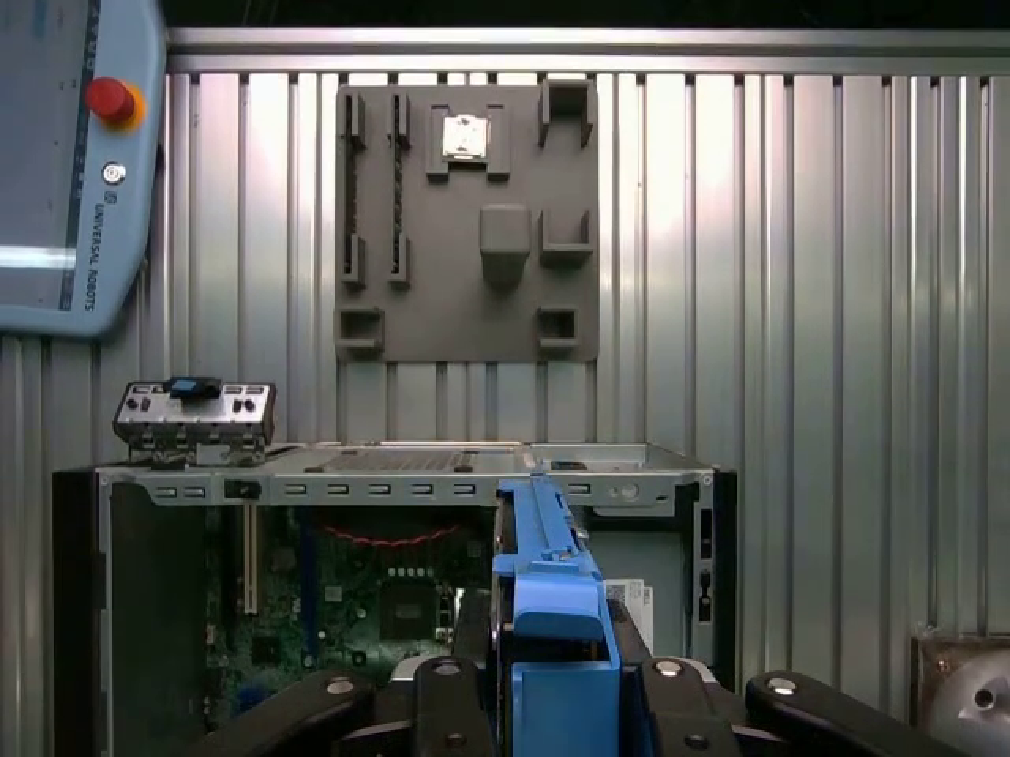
**If you stretched a string from the grey fixture plate @ (466, 220) straight to the disk @ (543, 576), how long would it be? (in inches) Format: JSON**
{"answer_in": 15.7}

**Width across the grey fixture plate, please. (in inches) Format: JSON**
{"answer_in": 7.9}

**How far is the teach pendant from me, looking through this camera? (in inches) Format: JSON**
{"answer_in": 18.3}

